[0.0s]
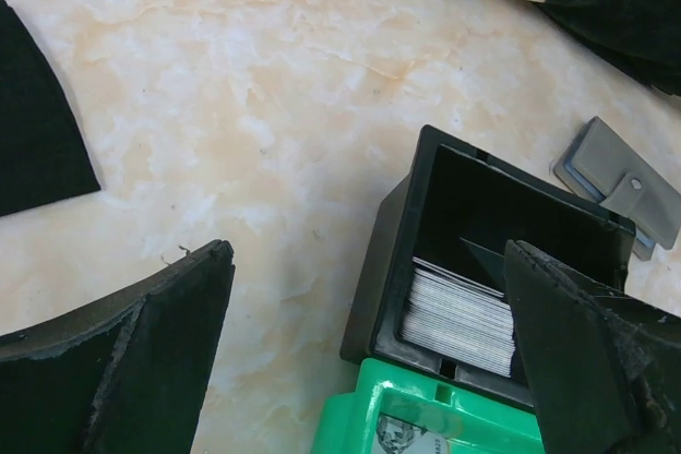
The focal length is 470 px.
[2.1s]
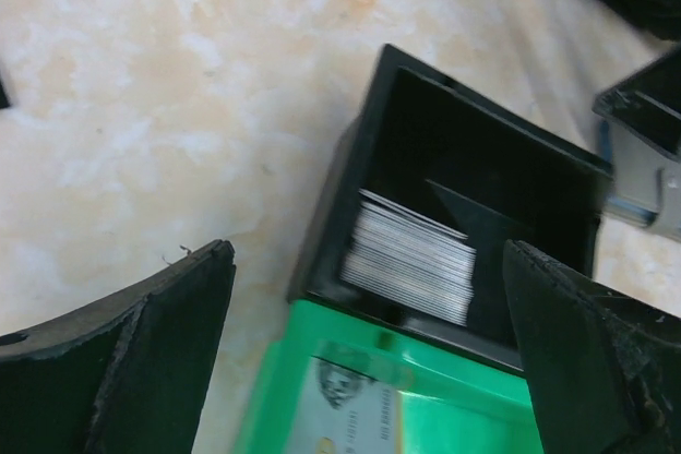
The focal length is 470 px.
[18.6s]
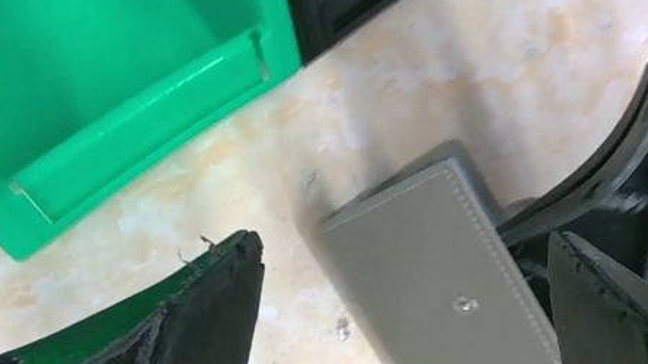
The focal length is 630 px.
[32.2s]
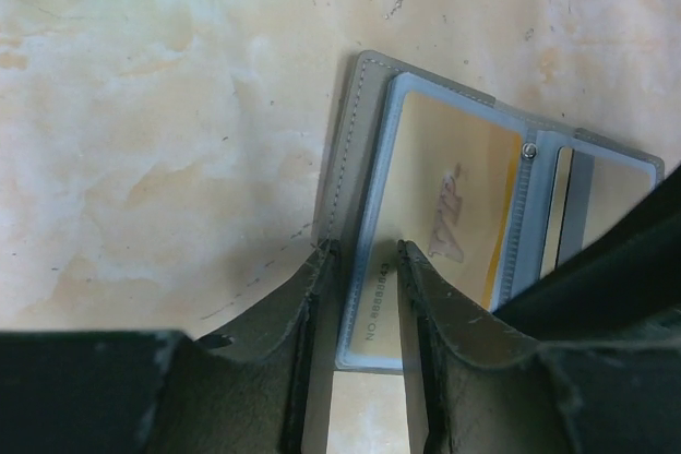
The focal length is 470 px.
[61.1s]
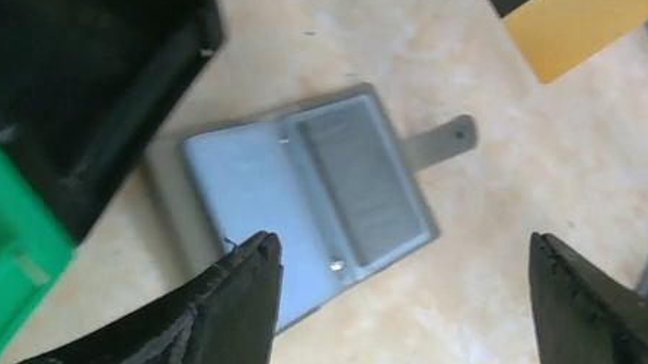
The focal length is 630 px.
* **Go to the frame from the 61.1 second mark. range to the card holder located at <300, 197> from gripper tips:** 178 mm
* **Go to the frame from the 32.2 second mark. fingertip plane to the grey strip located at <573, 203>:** 37 mm
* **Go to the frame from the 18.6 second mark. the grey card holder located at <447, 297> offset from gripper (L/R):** 16 mm to the right
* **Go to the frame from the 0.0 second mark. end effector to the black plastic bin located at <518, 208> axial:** 89 mm
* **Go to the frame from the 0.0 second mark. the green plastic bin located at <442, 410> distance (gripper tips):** 89 mm
